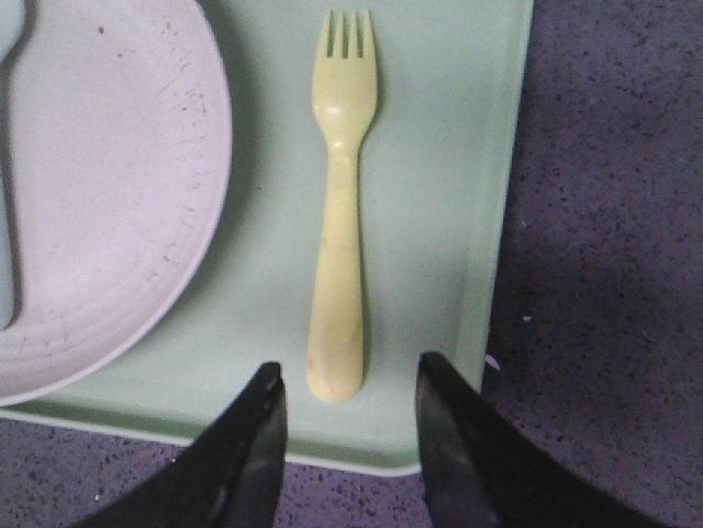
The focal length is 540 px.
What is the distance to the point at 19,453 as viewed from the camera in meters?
0.22

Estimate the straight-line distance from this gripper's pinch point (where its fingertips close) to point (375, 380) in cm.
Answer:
10.5

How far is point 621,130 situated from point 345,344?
0.467 feet

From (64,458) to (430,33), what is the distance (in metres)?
0.23

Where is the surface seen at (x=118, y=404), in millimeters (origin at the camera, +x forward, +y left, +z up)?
(220, 93, -62)

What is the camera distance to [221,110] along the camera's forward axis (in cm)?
19.9

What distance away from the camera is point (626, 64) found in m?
0.22

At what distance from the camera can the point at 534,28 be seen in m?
0.23

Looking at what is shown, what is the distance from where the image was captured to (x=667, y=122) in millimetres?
223

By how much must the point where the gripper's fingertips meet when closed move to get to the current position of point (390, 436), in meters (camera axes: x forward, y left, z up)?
(0.097, -0.014, -0.041)

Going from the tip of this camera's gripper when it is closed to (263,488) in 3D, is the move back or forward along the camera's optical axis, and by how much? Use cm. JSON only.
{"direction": "back", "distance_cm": 3.1}

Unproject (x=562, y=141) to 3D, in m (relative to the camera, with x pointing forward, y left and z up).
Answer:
(0.224, -0.088, 0.045)

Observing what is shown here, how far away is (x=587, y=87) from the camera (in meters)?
0.22

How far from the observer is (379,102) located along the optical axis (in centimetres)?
22.5

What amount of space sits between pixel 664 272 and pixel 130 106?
0.23m

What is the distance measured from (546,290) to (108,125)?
19.1cm

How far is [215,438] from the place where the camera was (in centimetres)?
8.2

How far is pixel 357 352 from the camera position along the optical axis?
0.705ft

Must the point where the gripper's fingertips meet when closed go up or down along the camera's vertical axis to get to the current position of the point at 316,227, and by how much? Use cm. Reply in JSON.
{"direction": "up", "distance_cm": 4.2}

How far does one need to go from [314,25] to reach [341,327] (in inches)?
4.92

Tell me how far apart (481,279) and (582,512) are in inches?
6.01

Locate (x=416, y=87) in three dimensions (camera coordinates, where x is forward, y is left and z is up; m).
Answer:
(0.225, -0.028, 0.068)
